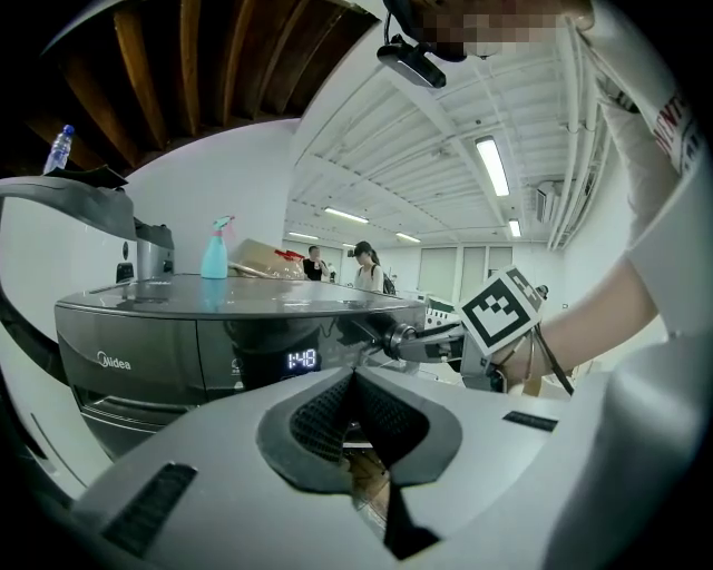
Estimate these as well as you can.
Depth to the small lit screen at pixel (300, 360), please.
0.18 m

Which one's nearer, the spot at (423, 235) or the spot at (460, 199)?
The spot at (460, 199)

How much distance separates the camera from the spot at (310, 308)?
0.20 m

